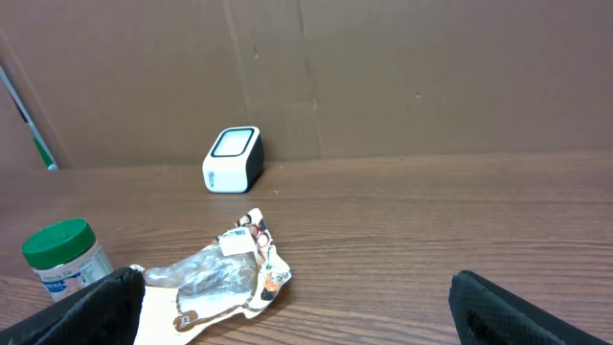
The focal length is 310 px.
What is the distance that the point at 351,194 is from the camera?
19.87 inches

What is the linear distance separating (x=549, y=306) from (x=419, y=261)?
11.8 cm

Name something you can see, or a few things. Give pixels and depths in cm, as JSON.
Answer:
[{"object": "pouch", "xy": [218, 281], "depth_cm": 33.4}, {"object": "jar", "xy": [57, 251], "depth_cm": 33.7}]

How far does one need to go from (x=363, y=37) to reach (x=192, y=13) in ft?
1.093

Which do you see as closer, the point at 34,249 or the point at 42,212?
the point at 34,249

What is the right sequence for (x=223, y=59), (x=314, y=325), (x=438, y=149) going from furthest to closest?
(x=223, y=59)
(x=438, y=149)
(x=314, y=325)

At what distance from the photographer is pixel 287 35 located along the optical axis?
56.8 cm

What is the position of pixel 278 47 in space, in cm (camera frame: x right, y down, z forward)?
(-4.8, -23.2, 58.1)

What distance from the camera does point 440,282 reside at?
0.318m

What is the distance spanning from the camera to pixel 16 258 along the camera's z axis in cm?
48.8

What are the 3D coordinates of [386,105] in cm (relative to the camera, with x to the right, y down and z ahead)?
(15.3, -12.1, 57.4)

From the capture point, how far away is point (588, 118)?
493 mm

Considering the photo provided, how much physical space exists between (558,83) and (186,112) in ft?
2.309

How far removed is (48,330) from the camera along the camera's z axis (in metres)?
0.061

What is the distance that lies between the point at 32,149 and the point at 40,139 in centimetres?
4.3

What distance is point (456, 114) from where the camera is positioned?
54.6cm

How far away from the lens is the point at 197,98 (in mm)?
679

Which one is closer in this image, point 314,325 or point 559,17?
point 314,325
